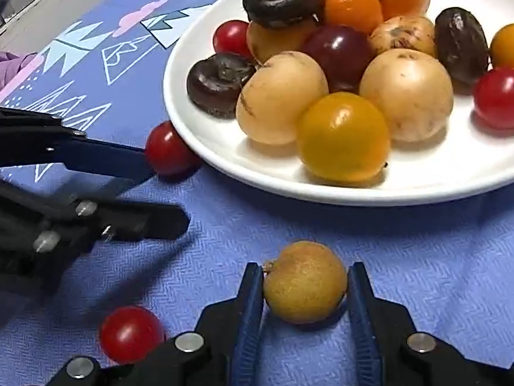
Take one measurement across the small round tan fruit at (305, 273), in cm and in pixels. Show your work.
True span ~ 2.9 cm
Opposite edges: (305, 240), (305, 324)
Apparent span = 324 - 240 = 84 px
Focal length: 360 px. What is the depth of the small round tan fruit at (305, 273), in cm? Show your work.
Depth = focal length * true span / apparent span = 360 * 2.9 / 84 = 12.4 cm
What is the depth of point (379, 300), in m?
0.099
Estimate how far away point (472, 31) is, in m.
0.158
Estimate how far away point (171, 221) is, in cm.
14.9
